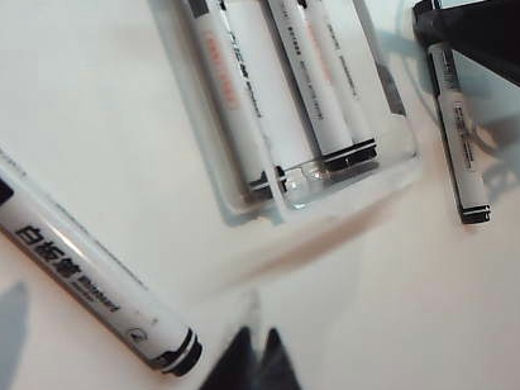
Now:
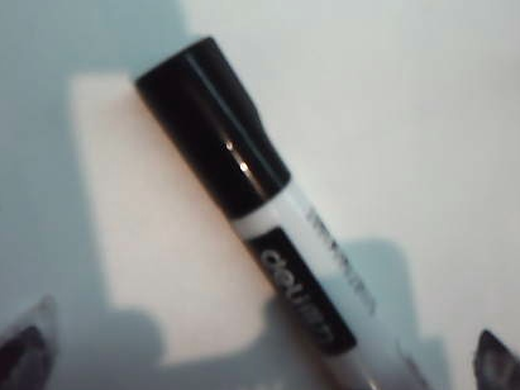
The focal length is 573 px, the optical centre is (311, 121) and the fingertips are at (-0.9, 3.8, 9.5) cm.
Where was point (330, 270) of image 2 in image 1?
out of view
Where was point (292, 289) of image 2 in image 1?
out of view
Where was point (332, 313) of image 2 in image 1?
out of view
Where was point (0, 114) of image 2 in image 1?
out of view
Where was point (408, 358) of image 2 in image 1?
[57, 204]
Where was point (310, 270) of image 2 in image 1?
out of view
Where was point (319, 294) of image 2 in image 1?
out of view
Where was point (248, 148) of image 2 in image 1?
out of view
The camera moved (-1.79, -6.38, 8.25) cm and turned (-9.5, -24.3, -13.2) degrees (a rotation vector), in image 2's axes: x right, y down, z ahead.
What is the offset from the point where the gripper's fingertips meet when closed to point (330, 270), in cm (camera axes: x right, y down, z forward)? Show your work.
In image 1: out of view, so can't triangulate
Depth ≈ 10.9 cm
Right of the camera = (x - centre x) * depth / focal length = (330 - 311) * 10.9 / 573 = 0.4 cm
Down from the camera = (y - centre y) * depth / focal length = (270 - 121) * 10.9 / 573 = 2.8 cm
From the fingertips = (right, down, depth) - fingertips = (0.4, 2.8, 10.9) - (-0.9, 3.8, 9.5) = (1.3, -1.0, 1.4) cm
Between the fingers? no
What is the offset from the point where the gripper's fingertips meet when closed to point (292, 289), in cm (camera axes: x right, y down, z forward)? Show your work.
In image 1: out of view, so can't triangulate
Depth ≈ 10.8 cm
Right of the camera = (x - centre x) * depth / focal length = (292 - 311) * 10.8 / 573 = -0.4 cm
Down from the camera = (y - centre y) * depth / focal length = (289 - 121) * 10.8 / 573 = 3.2 cm
From the fingertips = (right, down, depth) - fingertips = (-0.4, 3.2, 10.8) - (-0.9, 3.8, 9.5) = (0.5, -0.6, 1.3) cm
Between the fingers? maybe
